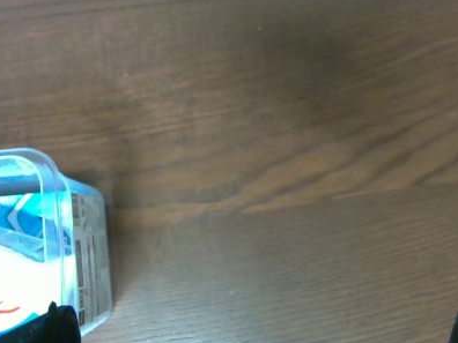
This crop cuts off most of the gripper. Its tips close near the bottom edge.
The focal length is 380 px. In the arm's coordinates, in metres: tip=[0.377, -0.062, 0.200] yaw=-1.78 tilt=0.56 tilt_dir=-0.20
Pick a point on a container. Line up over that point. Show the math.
Container: at (4, 187)
Spot straight below the gripper: (266, 278)
Gap right in the picture ≈ -0.191 m
Gap up in the picture ≈ 0.065 m
Picture right, in the arm's axes = (cos(yaw), sin(yaw)) = (cos(-1.78), sin(-1.78)) = (-0.208, -0.978)
Picture up, in the arm's axes = (-sin(yaw), cos(yaw)) = (0.978, -0.208)
Move = gap right × picture right + gap up × picture up = -0.191 × (-0.208, -0.978) + 0.065 × (0.978, -0.208) = (0.103, 0.173) m
Target = tip + move = (0.377, -0.062) + (0.103, 0.173) = (0.480, 0.111) m
Distance to move = √(0.103² + 0.173²) = 0.201 m
Lined up before the move (within 0.02 m)? 0.201 ≥ 0.02, so no
